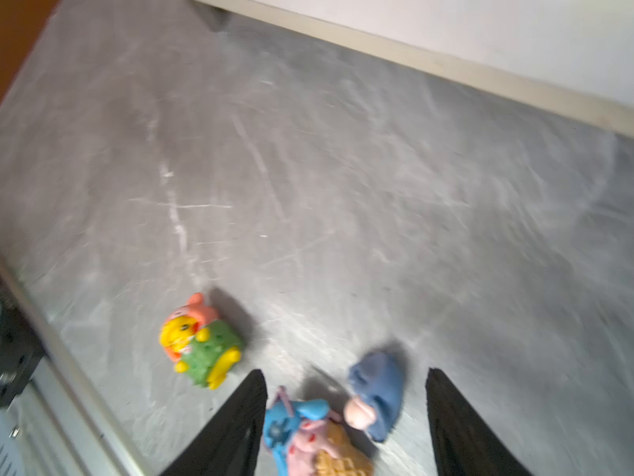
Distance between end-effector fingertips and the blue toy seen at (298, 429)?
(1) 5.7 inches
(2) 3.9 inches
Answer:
(2)
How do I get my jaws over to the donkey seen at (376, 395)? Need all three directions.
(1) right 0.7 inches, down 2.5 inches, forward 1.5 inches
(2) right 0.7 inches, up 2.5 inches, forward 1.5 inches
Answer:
(1)
